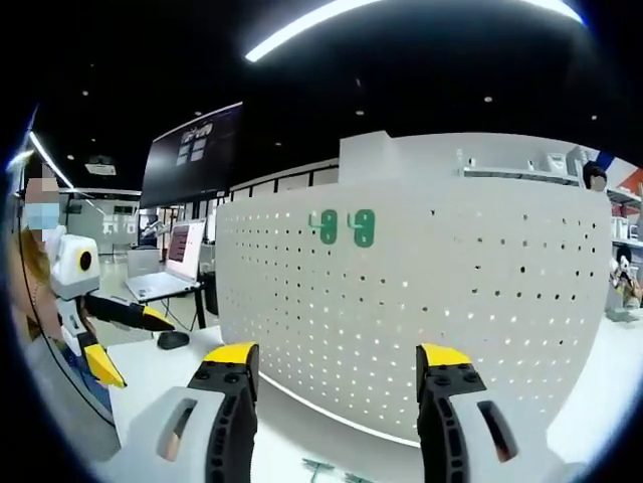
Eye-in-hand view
**Question:** Report the depth value at the laptop seen at (184, 252). Answer in cm. Just the number.
**Answer:** 71.4

**Question:** What's the spatial distance between the large dark screen seen at (195, 151) and the pegboard seen at (453, 283)? Answer in cm. Just the number.
**Answer:** 85.0

**Question:** Measure how much further back the spot at pixel (191, 222) is relative to the dark mouse seen at (173, 339). Answer in cm. Just the number.
**Answer:** 32.8

**Question:** which one is more distant the pegboard seen at (453, 283) or the large dark screen seen at (195, 151)
**Answer:** large dark screen

**Question:** Please tell me the depth of the spot at pixel (478, 227) as seen from the camera. Answer in cm. Just the number.
**Answer:** 17.5

**Question:** Need depth of the spot at pixel (320, 374) from the camera. Answer in cm. Just the number.
**Answer:** 28.9

**Question:** I want the depth gap: how far behind the spot at pixel (438, 378) is the spot at pixel (198, 109)? Answer in cm. Just the number.
**Answer:** 202.4

**Question:** What is the direct line distance between the dark mouse seen at (173, 339) and the laptop seen at (184, 252)? Answer in cm. Just the number.
**Answer:** 42.5

